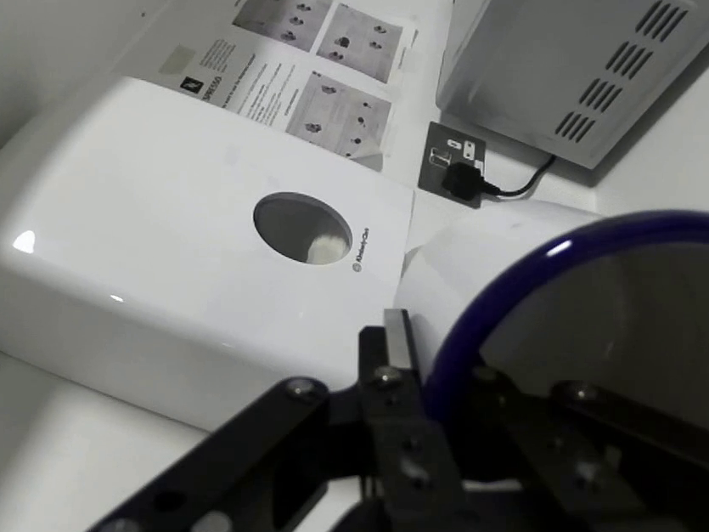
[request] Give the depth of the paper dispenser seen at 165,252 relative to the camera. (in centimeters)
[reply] around 41.1cm
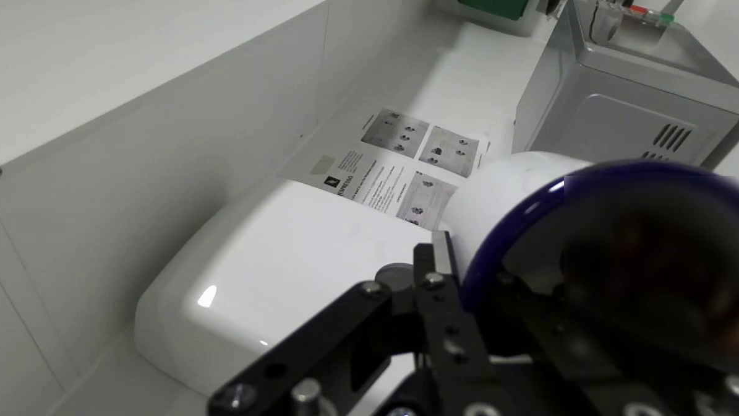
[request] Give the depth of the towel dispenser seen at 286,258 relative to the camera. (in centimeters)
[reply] around 44.9cm
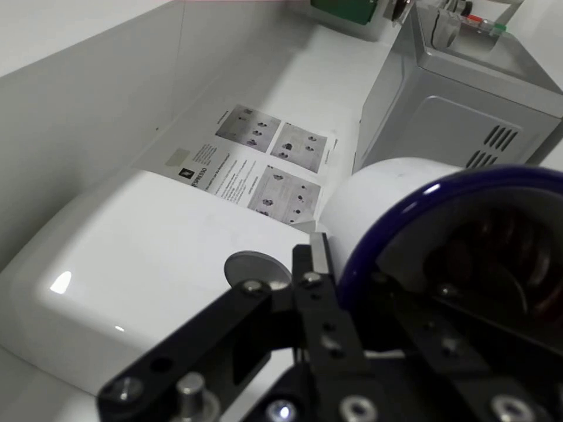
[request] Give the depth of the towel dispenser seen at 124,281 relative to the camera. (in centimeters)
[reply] around 39.3cm
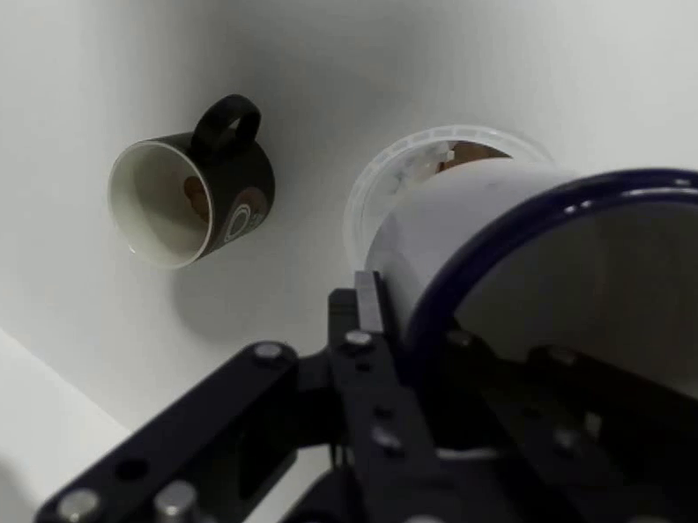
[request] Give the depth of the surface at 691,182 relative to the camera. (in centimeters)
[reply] around 12.7cm
